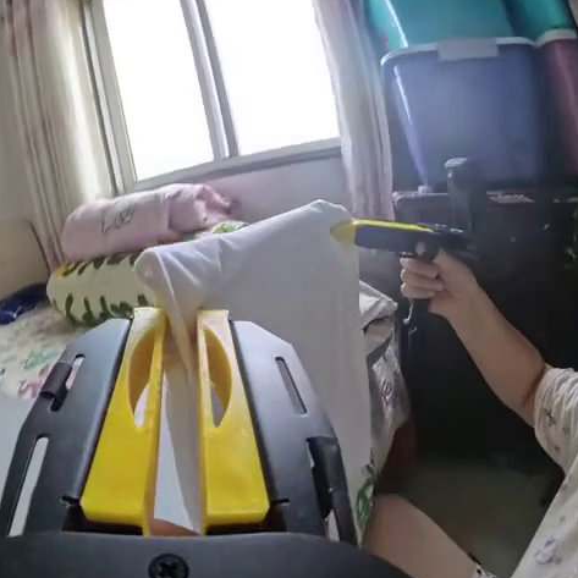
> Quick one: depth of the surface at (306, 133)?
about 2.233 metres
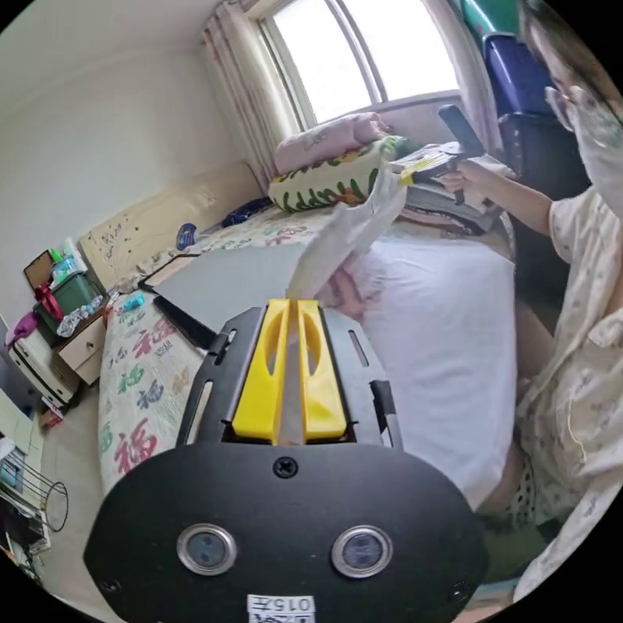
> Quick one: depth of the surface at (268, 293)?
about 0.774 metres
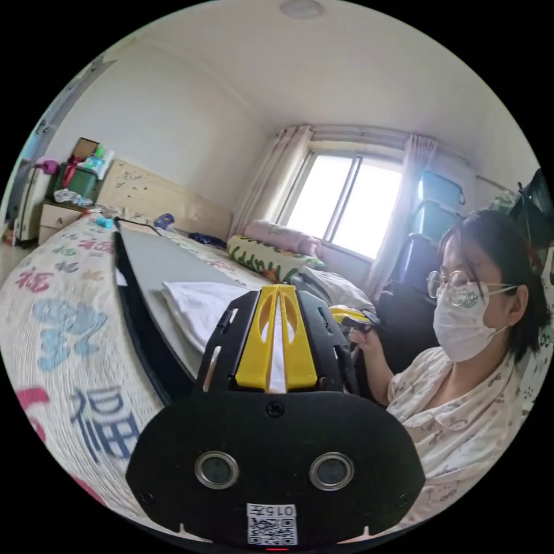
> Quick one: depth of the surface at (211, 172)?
about 2.778 metres
